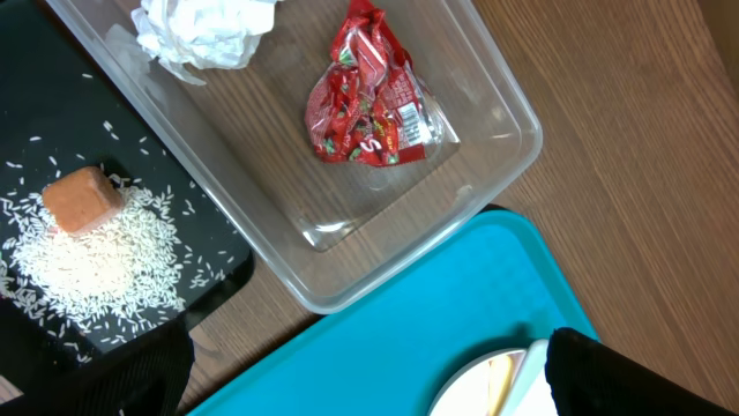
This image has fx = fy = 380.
### Lateral offset, tool tip to the black tray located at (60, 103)?
(A) right by 227 millimetres (B) left by 227 millimetres
B

### Estimate the distance between the fingertips and the shiny red snack wrapper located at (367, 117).
(A) 101 millimetres (B) 322 millimetres (C) 149 millimetres (D) 219 millimetres
D

### Looking through the wrist camera, do I go up or down to face the black tray head-on?
(A) up (B) down
A

### How far should I advance the hand so its fingertips are level with the black tray?
(A) 207 millimetres (B) 361 millimetres
A

